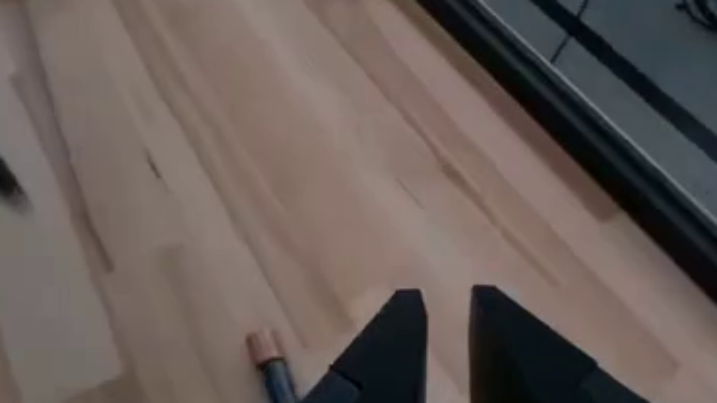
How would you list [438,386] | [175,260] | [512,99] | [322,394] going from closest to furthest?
[322,394] → [438,386] → [175,260] → [512,99]

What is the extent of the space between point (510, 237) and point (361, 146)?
0.095 meters

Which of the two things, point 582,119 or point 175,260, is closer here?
point 175,260

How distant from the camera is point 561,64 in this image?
1633mm

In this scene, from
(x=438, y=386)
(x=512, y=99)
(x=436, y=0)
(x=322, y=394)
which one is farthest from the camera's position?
(x=436, y=0)

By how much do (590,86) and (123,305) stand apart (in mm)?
1514

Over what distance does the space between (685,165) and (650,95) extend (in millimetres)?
230

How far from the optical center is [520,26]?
173.5cm

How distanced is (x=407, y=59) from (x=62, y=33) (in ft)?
0.701

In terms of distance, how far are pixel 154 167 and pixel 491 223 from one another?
178 millimetres

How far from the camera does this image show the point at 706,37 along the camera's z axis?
172.3 centimetres

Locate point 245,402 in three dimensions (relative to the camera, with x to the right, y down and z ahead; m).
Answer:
(-0.047, 0.084, 0.264)

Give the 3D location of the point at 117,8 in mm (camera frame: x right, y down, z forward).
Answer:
(-155, -124, 409)

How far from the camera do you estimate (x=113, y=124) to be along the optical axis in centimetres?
35.1

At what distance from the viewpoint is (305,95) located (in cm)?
37.0

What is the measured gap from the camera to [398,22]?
41.3cm

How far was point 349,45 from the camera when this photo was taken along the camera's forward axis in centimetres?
39.7

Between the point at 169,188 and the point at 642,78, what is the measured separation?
5.129ft

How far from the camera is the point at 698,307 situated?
0.298 metres

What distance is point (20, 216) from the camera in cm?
31.3

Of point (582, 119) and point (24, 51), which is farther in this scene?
point (24, 51)

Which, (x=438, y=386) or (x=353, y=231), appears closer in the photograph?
(x=438, y=386)

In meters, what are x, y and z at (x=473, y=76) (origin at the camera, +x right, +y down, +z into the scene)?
(0.071, -0.076, 0.386)
